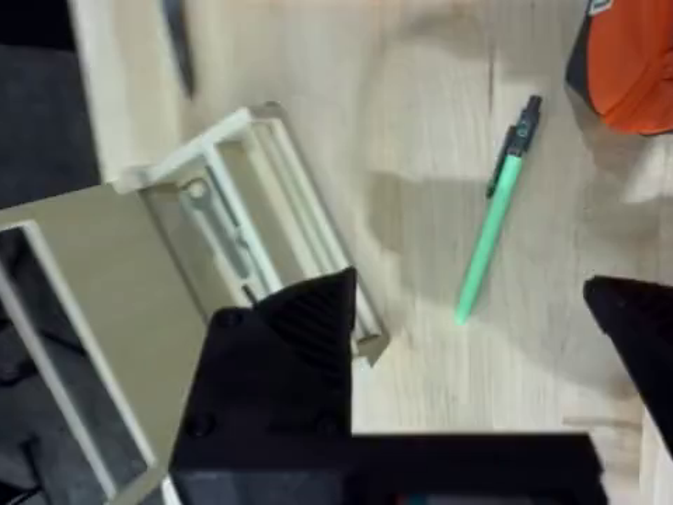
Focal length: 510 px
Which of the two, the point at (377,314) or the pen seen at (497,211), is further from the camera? The point at (377,314).
